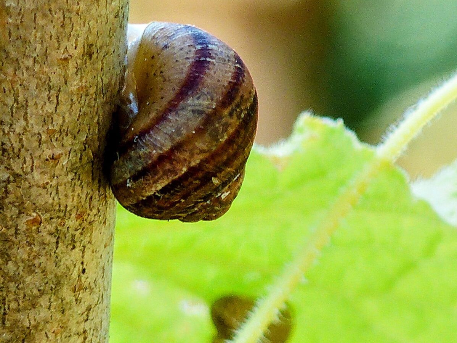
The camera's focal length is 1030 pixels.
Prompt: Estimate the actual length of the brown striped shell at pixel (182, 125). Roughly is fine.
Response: 3 centimeters

